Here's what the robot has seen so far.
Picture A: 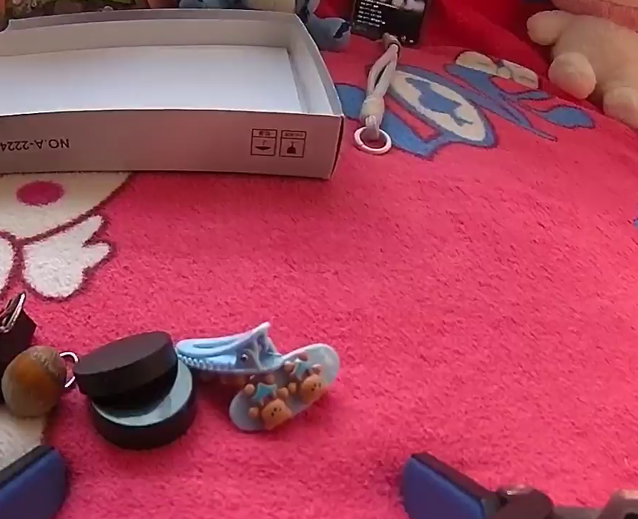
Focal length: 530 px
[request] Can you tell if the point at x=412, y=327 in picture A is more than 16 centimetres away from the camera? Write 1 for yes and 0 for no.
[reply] 1
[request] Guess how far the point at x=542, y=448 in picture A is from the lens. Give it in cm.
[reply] 16.7
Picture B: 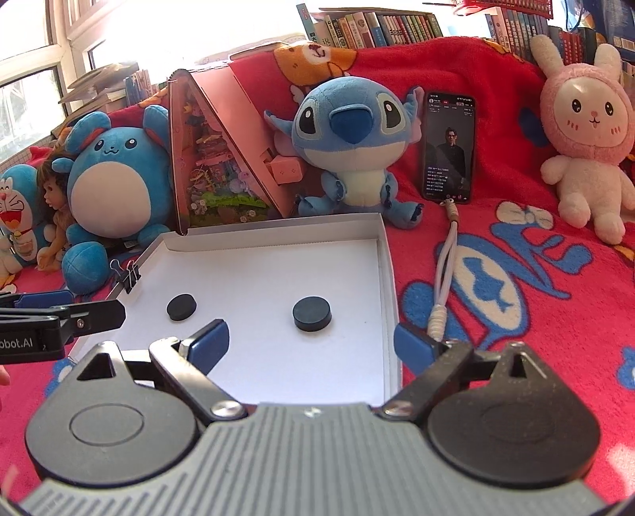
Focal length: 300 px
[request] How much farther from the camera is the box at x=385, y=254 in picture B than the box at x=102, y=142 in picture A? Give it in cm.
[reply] 3.8
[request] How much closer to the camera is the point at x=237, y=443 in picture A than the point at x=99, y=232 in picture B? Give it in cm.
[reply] 23.0
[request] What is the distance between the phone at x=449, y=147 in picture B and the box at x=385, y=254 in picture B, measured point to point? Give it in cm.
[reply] 22.7
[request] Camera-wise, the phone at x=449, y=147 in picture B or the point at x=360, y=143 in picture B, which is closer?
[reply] point at x=360, y=143 in picture B
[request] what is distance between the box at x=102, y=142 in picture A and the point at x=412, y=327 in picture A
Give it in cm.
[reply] 17.1
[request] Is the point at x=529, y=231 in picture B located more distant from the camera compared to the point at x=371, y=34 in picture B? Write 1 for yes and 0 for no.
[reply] 0
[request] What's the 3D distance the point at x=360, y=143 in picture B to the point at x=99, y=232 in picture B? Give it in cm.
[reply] 41.5
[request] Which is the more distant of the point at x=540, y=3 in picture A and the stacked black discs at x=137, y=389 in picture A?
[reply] point at x=540, y=3 in picture A
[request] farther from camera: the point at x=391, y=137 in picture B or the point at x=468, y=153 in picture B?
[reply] point at x=468, y=153 in picture B
